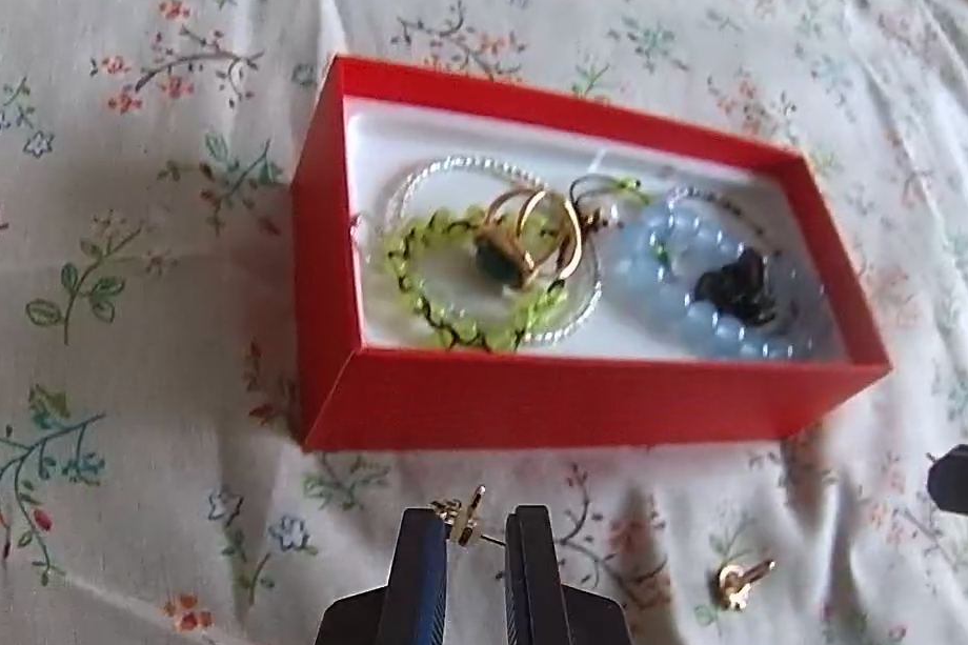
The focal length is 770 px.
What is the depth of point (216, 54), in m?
0.246
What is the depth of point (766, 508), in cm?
25.0
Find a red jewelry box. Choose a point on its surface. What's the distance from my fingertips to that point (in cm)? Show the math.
Where the fingertips would meet: at (484, 518), depth ~ 13.1 cm
Red jewelry box: at (365, 397), depth ~ 17.8 cm
Forward = object depth - fingertip depth = 17.8 - 13.1 = 4.7 cm
Right of the fingertips ~ -2.8 cm
Down from the fingertips ~ -1.6 cm
Total distance = sqrt(forward**2 + right**2 + down**2) = sqrt(4.7**2 + (-2.8)**2 + (-1.6)**2) = 5.7 cm
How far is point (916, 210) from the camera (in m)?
0.376
